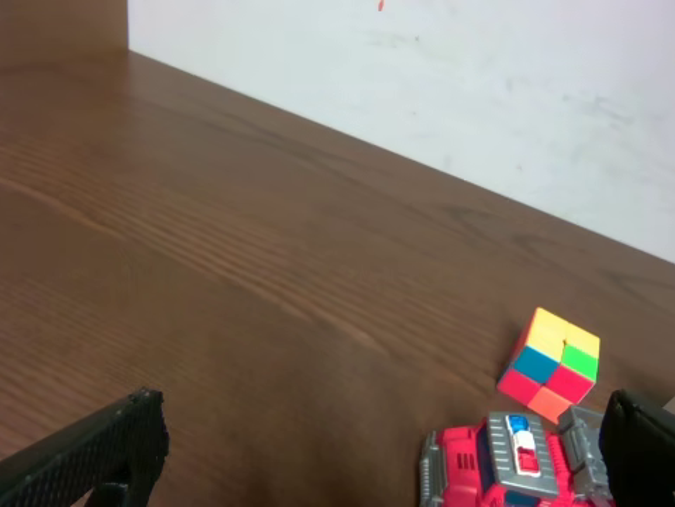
Prompt: Estimate how much forward motion is left before the fingertips come level with the toy truck at [501, 464]. I need it in cm. A rough figure will do. Tell me briefly.
Response: About 7 cm, forward only.

Prompt: How far to the left or right of where the gripper is pointing is the toy truck at [501, 464]? I need it in cm. A rough figure will do. Tell me briefly.
Response: Estimate: 6 cm to the right.

